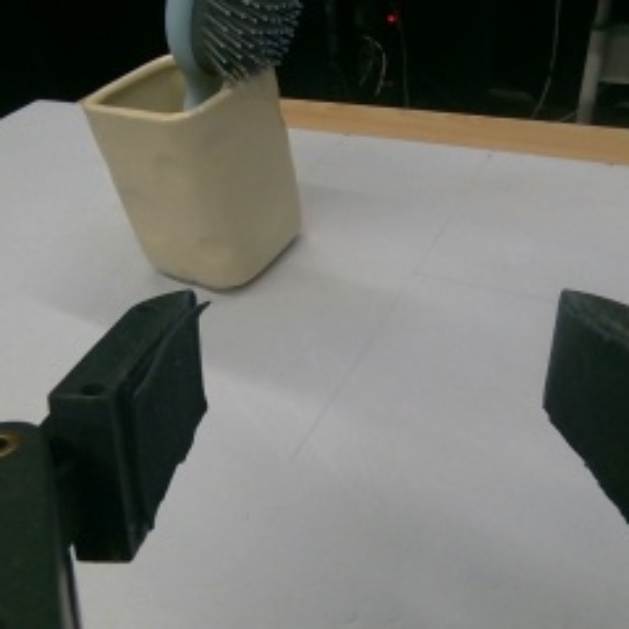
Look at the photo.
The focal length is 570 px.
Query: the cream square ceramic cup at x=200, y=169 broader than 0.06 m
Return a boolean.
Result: true
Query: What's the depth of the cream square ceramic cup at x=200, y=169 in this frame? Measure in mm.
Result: 272 mm
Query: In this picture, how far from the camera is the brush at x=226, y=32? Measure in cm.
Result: 25.6 cm
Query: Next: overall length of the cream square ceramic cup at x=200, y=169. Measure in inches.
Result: 5.3 in
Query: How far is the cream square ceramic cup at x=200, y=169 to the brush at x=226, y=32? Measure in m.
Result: 0.062 m
